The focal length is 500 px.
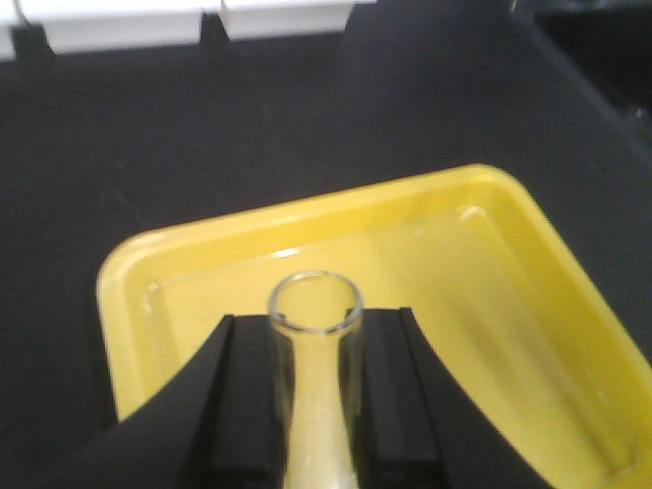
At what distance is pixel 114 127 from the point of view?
0.421m

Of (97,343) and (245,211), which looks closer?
(97,343)

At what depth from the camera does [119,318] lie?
0.300 metres

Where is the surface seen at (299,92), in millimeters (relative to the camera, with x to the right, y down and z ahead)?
(-17, -128, 491)

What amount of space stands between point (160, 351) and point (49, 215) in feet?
0.444

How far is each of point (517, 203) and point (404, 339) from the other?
1.150ft

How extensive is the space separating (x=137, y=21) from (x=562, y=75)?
1.557 ft

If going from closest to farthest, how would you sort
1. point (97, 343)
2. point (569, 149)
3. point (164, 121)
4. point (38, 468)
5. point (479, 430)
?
point (479, 430) → point (38, 468) → point (97, 343) → point (164, 121) → point (569, 149)

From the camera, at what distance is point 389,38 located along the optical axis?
0.574 meters

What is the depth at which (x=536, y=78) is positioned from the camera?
0.585 metres

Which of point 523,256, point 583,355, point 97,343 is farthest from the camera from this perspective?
point 523,256

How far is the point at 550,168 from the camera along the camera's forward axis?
0.503m

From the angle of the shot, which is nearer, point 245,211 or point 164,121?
point 245,211

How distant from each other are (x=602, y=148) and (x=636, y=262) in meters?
0.142

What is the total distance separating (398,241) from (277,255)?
10.2 centimetres

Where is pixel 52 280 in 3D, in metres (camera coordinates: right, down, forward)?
(-0.175, 0.038, 0.336)

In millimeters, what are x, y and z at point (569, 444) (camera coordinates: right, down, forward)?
(169, 148, 339)

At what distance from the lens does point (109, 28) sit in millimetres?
428

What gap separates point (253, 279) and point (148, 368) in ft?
0.317

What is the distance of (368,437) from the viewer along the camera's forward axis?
0.079 metres

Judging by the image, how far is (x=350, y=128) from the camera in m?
0.475

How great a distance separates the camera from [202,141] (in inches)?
16.98

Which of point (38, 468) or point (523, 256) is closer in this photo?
point (38, 468)
